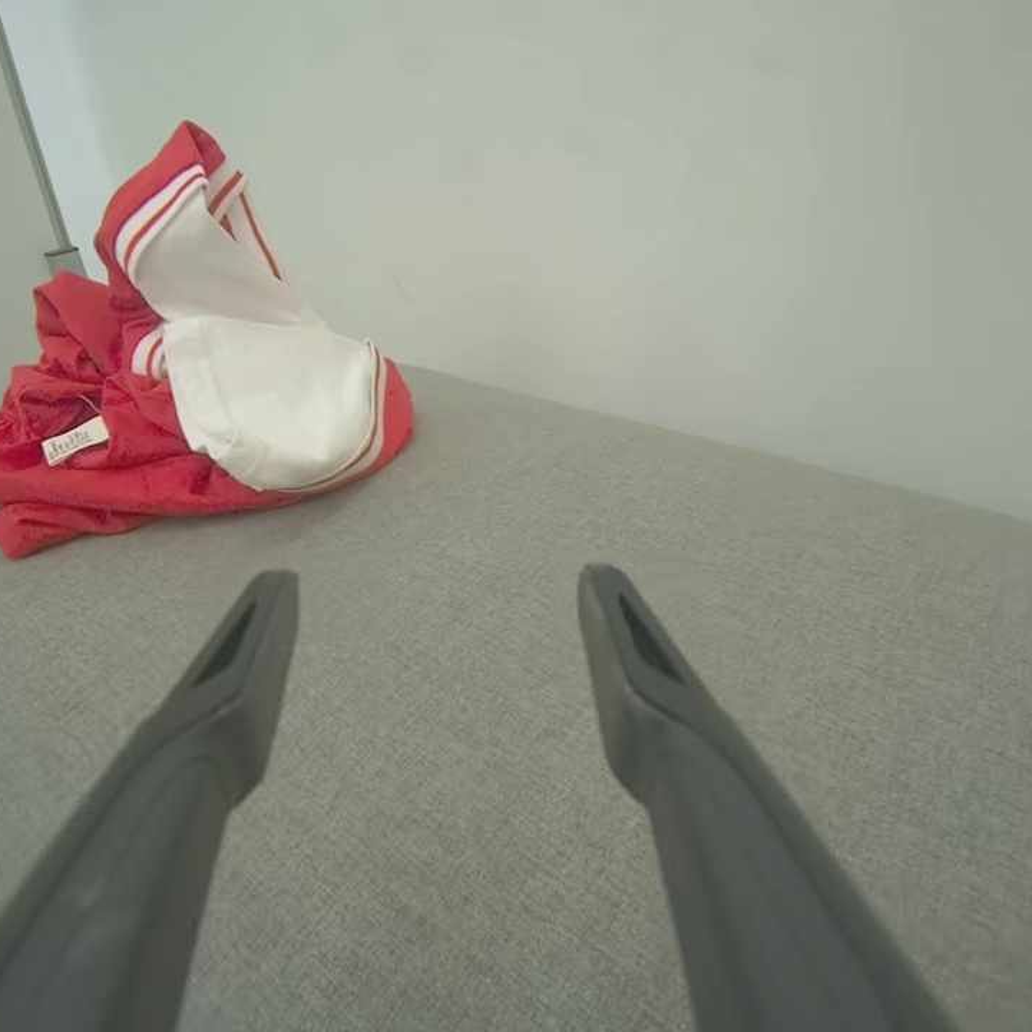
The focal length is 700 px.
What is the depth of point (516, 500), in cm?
34.2
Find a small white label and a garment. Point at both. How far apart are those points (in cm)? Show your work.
Small white label: pixel (89, 435), depth ≈ 34.8 cm
Garment: pixel (197, 406), depth ≈ 33.9 cm
Gap across the image ≈ 5.9 cm
Depth gap = 34.8 - 33.9 = 0.9 cm
Distance = sqrt(gap across the image^2 + depth gap^2) = sqrt(5.9^2 + 0.9^2) = 6.0 cm
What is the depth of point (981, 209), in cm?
40.6
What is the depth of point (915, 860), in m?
0.18
